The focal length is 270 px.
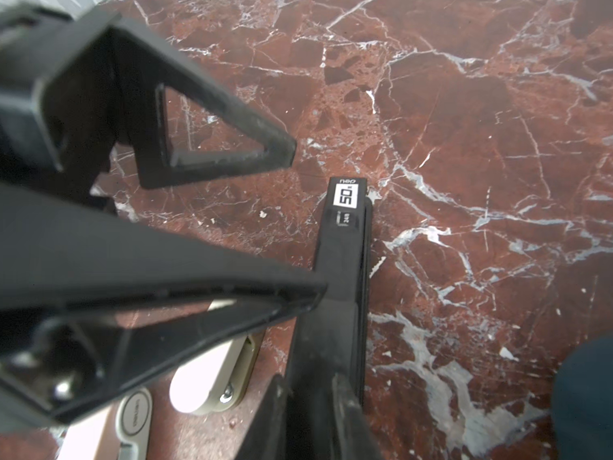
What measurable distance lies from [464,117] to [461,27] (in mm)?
104

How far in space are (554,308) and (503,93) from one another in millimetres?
155

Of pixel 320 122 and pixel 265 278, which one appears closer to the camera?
pixel 265 278

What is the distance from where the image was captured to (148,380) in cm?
7.8

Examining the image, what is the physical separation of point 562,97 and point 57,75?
0.290 meters

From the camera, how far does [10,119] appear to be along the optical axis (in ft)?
0.205

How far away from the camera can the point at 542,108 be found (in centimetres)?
20.3

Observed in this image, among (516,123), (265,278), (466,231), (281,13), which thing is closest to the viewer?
(265,278)

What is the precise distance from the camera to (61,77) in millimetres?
70

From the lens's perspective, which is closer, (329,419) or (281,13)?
(329,419)

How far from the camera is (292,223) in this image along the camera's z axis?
0.673ft

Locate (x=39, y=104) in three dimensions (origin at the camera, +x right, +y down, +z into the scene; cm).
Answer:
(-6.2, -2.7, 6.3)

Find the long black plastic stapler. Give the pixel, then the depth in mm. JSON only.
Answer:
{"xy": [344, 255], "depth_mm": 136}

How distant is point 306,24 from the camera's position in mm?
305

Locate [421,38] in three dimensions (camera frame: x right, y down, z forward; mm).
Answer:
(108, -168, 259)

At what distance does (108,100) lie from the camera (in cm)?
9.9

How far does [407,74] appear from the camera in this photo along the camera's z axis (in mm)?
244

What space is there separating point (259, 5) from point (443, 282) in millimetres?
368
